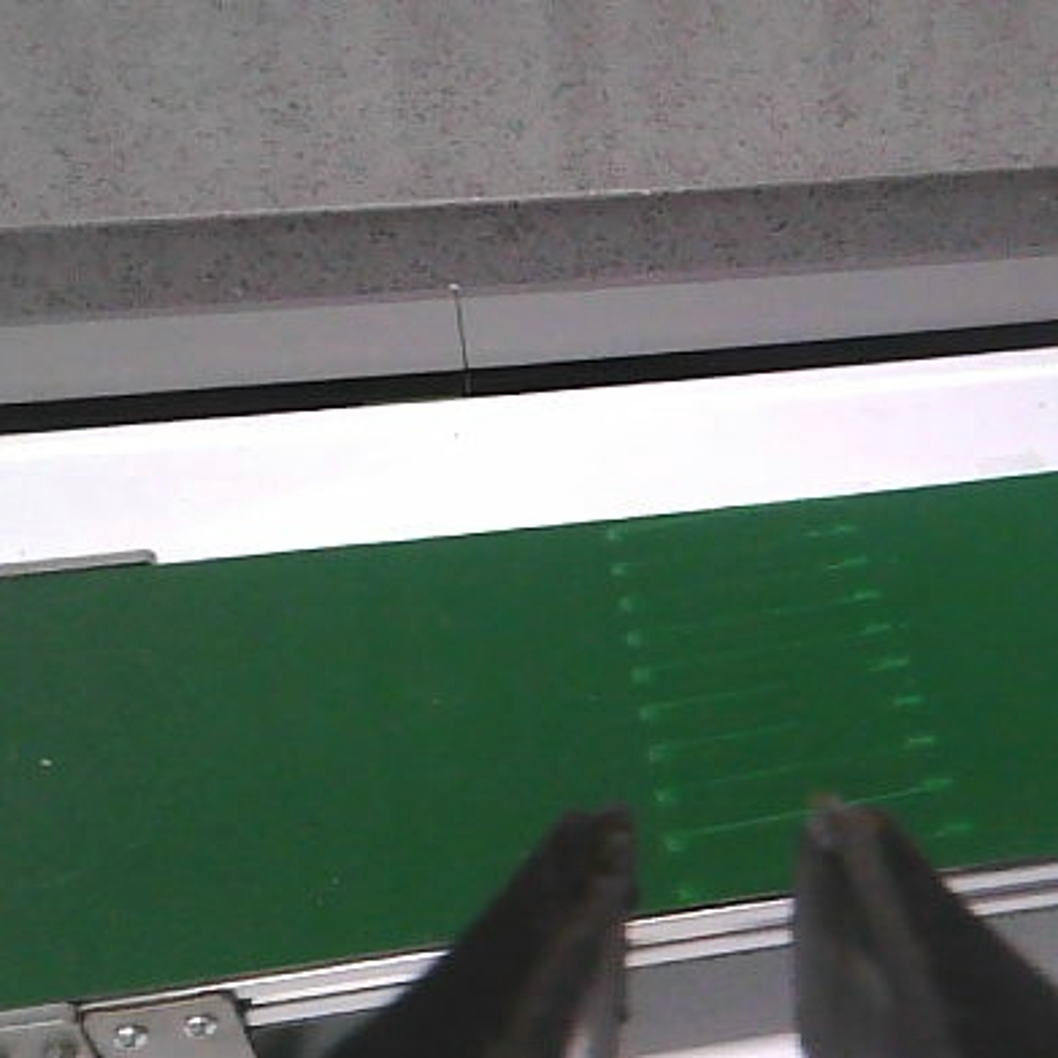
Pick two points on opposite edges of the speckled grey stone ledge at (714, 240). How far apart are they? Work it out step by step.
True size ≈ 3.8 cm
Endpoints: (711, 191), (717, 278)
Apparent size = √((717 - 711)² + (278 - 191)²) = 87 px
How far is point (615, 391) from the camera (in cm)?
59.8
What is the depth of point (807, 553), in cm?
42.3
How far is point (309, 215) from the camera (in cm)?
51.6
